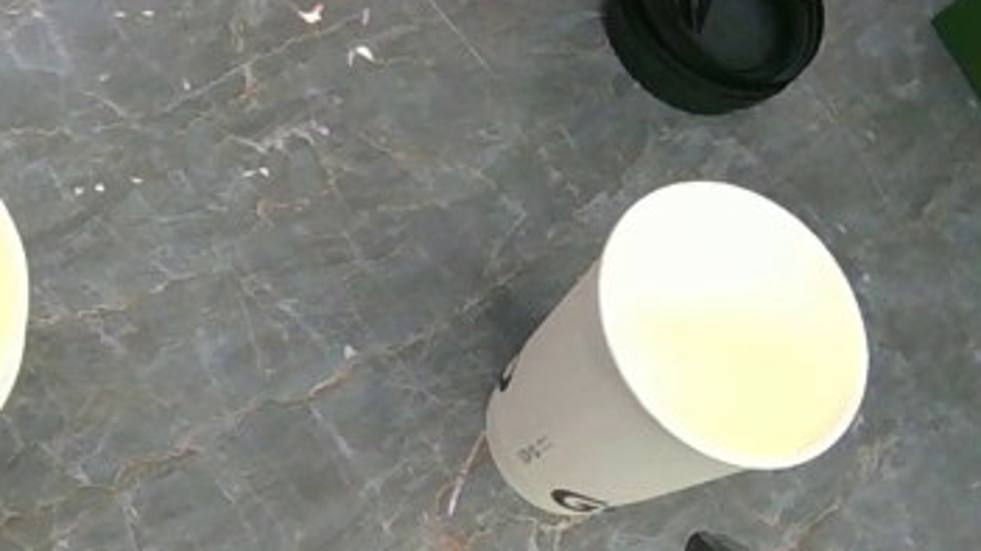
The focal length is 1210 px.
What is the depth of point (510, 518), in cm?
42.7
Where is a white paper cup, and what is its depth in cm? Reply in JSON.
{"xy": [683, 378], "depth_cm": 34.2}
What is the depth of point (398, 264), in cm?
44.6
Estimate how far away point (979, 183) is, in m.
0.56
